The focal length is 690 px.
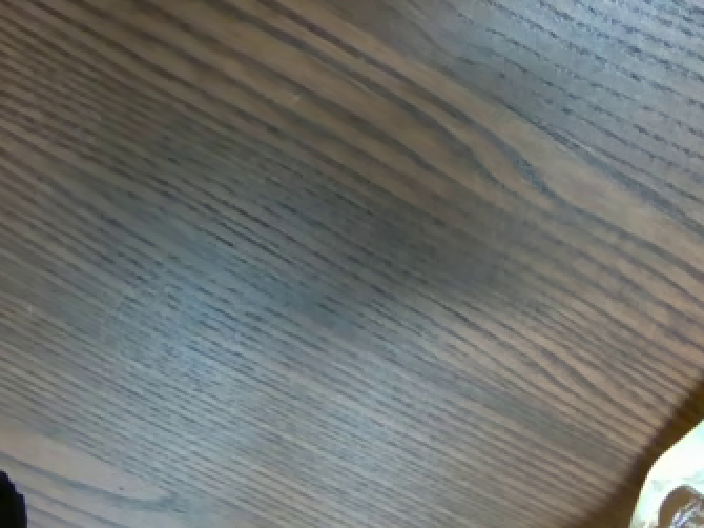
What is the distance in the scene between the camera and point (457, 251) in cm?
19.2

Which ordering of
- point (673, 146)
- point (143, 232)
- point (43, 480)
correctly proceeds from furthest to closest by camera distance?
point (43, 480)
point (143, 232)
point (673, 146)

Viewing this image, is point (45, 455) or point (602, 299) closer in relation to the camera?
point (602, 299)

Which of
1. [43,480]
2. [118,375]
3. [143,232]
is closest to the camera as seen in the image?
[143,232]

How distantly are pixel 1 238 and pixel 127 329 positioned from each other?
0.145ft

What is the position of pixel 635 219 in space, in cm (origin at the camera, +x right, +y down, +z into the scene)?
(7.8, -1.2, 18.4)

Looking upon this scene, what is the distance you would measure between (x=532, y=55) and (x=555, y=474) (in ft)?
0.434

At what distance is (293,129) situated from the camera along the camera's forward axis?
0.595ft

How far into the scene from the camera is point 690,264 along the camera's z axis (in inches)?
7.40

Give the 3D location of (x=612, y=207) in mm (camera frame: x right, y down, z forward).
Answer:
(71, -15, 183)

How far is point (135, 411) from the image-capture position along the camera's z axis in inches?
8.75

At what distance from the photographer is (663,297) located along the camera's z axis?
192 mm

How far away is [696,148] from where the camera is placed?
6.91 inches

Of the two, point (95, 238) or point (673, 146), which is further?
point (95, 238)

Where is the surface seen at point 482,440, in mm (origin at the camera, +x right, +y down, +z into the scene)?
(42, 56, 217)

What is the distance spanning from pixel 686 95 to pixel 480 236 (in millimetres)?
64

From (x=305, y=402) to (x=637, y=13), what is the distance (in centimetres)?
14.4

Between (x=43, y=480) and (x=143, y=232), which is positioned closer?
(x=143, y=232)

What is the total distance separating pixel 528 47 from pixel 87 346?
0.510 feet

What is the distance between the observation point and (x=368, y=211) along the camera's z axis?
0.189 m

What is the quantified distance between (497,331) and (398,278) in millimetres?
34

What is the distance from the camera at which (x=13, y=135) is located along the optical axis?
0.616 feet

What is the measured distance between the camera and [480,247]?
19.1 cm
